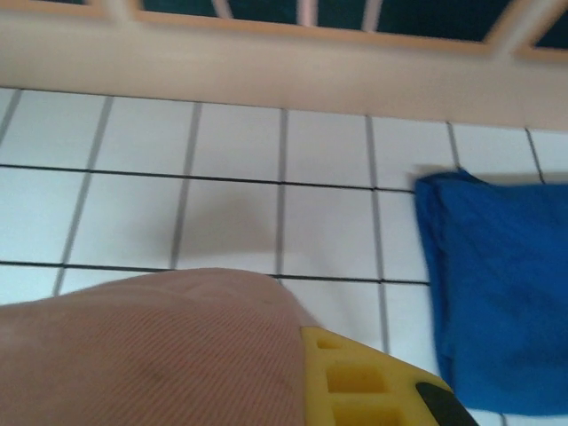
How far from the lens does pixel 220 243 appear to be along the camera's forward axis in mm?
341

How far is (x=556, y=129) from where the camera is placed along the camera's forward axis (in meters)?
0.425

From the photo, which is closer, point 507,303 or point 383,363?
point 383,363

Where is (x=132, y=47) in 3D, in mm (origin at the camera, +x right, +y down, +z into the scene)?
(-145, -163, 334)

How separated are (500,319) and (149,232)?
1.092 ft

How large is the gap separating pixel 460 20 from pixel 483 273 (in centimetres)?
22.4

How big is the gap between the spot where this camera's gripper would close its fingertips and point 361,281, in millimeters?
259

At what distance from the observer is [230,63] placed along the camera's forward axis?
13.71 inches

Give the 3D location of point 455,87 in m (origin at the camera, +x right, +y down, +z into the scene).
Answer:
(0.182, -0.137, 0.368)

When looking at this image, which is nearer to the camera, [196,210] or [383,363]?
[383,363]

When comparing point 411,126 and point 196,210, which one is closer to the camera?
point 196,210

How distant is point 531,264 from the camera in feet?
1.079

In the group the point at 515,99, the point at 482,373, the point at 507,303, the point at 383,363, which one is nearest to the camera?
the point at 383,363

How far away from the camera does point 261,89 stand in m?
0.380

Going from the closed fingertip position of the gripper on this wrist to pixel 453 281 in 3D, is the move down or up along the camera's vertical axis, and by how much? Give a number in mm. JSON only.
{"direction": "down", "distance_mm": 25}

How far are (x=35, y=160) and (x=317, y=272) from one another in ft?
1.021

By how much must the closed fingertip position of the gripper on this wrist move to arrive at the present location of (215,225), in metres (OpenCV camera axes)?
(-0.070, -0.025, 0.255)

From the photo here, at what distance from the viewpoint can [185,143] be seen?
1.248 ft

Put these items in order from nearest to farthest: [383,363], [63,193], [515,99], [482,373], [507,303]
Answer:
1. [383,363]
2. [482,373]
3. [507,303]
4. [63,193]
5. [515,99]

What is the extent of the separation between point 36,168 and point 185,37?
20.3cm

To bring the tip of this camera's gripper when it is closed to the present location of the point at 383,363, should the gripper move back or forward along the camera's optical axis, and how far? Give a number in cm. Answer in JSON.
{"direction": "back", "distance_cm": 2.4}

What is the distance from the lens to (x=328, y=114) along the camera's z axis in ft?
1.345

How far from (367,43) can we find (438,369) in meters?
0.304

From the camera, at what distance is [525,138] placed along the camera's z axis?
421mm

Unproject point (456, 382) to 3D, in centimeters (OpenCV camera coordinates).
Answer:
(14.3, 13.6, 28.7)

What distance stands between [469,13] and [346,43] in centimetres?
10.4

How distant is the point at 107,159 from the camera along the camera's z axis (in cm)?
36.6
